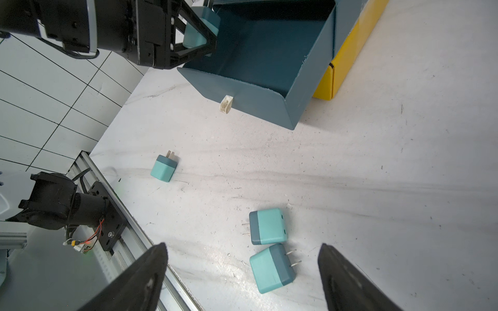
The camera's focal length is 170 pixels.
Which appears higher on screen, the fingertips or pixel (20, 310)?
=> The fingertips
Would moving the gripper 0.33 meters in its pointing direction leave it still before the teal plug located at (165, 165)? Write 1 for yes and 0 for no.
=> 0
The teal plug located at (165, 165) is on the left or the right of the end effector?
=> Left
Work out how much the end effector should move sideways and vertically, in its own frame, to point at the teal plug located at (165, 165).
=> 0.165 meters to the left / 0.092 meters down
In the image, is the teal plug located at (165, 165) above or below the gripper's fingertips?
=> Above
